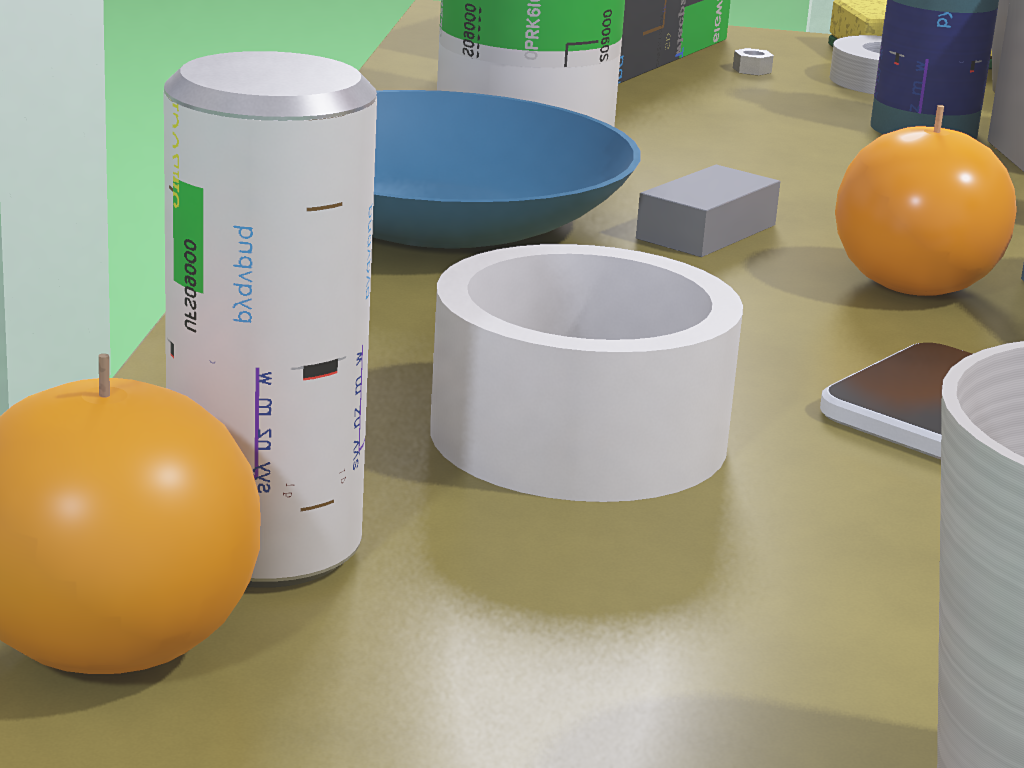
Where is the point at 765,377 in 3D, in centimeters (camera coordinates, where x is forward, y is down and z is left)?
(68.0, -0.2, -8.8)

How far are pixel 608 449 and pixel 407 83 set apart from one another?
491mm

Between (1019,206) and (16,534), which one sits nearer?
(16,534)

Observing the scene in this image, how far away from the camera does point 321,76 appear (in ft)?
1.608

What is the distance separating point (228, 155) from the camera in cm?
47.2

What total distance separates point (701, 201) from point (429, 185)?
12.5 cm

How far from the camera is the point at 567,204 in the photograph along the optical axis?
755mm

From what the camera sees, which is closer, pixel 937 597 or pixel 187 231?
pixel 187 231

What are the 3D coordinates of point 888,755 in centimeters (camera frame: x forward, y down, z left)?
(46.6, 8.8, -8.9)

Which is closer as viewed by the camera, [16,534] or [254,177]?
[16,534]

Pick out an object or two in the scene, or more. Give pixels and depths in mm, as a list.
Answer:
- can (276, 285): 485 mm
- nut (753, 61): 1087 mm

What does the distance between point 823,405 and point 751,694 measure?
0.599 ft

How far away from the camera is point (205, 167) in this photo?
476 millimetres

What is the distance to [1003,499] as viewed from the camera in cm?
38.5

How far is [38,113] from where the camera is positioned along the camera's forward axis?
199.4 cm

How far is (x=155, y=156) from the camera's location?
3.188 meters

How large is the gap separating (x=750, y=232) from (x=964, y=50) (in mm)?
209

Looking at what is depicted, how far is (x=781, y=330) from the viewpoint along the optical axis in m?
0.724
